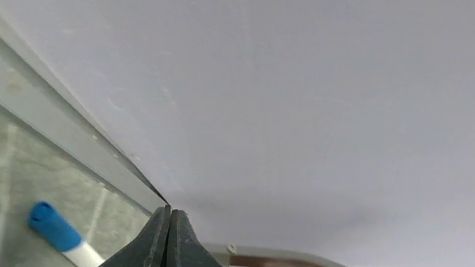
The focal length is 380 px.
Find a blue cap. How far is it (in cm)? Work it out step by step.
Position in the image: (46, 220)
Endpoints: (44, 237), (63, 218)
Size in pixels = √((63 - 44)² + (237 - 218)²) = 27 px
Physical size ≈ 1.2 cm
Distance = focal length × physical size / size in pixels = 380 × 1.2 / 27 = 16.9 cm
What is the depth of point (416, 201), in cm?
36.1
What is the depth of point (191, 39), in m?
0.180
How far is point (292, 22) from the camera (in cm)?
16.4
